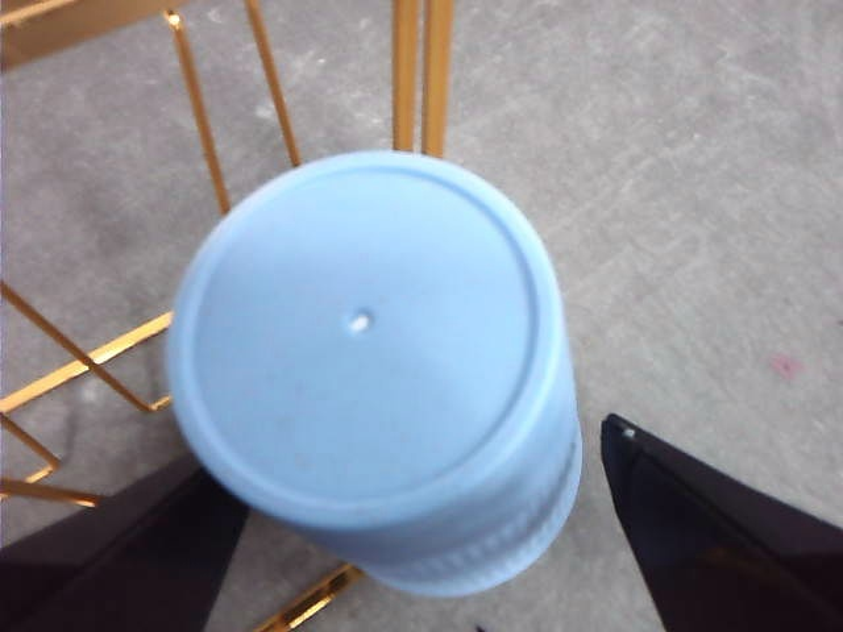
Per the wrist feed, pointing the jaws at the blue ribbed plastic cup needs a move up.
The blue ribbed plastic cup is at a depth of 3 inches.
